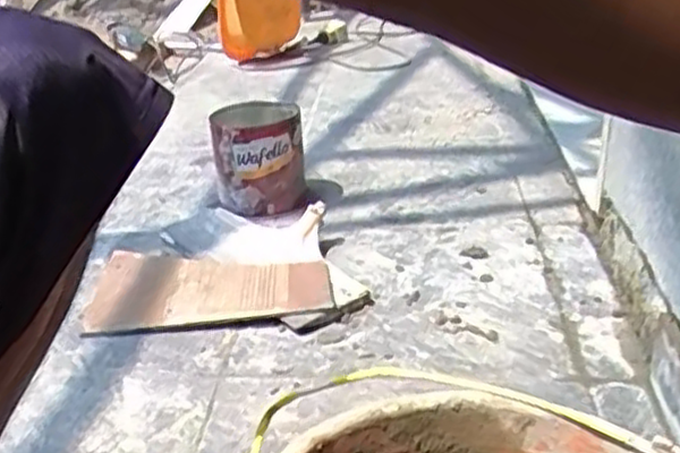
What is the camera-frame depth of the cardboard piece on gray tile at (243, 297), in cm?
108.4
